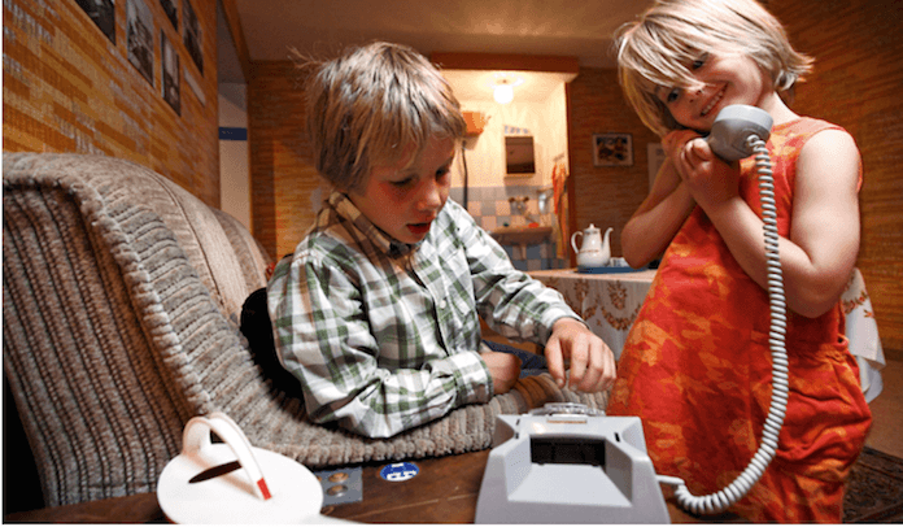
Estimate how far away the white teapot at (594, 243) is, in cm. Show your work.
Edges: (591, 223), (591, 268)
True size parallel to the image plane ≈ 21.0 cm
Size in the image = 268 − 223 = 45 px
Focal length ≈ 470 px
Depth = focal length × true size ÷ size in the image = 470 × 21.0 ÷ 45 = 219.3 cm
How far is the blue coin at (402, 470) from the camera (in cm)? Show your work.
Edges: (379, 475), (419, 469)
True size parallel to the image plane ≈ 4.6 cm
Size in the image = √((419 − 379)² + (475 − 469)²) = 40 px
Depth = focal length × true size ÷ size in the image = 470 × 4.6 ÷ 40 = 54.0 cm
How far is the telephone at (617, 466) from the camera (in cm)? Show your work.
Edges: (770, 115), (476, 522)
True size parallel to the image plane ≈ 45.3 cm
Size in the image = √((770 − 476)² + (522 − 115)²) = 502 px
Depth = focal length × true size ÷ size in the image = 470 × 45.3 ÷ 502 = 42.4 cm
